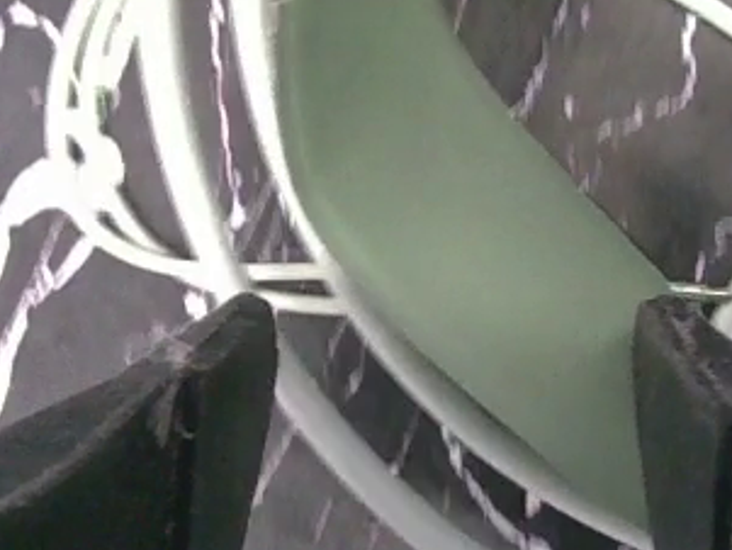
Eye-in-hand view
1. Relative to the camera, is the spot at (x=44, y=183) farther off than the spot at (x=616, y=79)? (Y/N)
Y.
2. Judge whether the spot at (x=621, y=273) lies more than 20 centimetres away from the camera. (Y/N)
N.
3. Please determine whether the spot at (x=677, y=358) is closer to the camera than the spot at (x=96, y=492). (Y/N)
N.
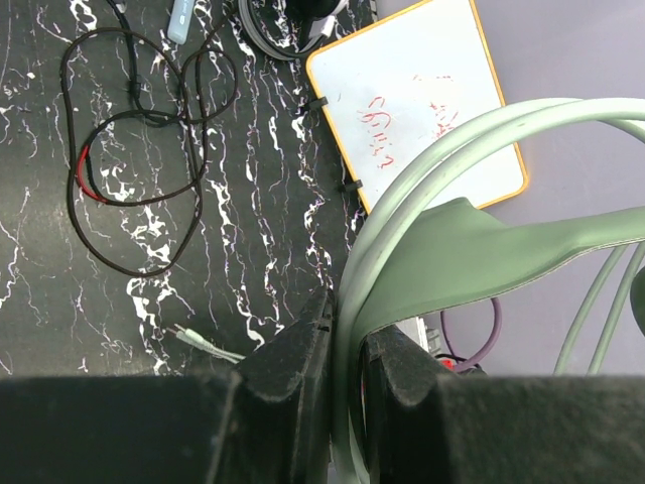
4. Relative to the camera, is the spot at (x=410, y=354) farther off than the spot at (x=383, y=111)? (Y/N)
N.
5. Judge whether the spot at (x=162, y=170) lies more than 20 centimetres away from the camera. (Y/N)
Y.
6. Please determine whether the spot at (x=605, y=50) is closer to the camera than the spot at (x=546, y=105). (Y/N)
N.
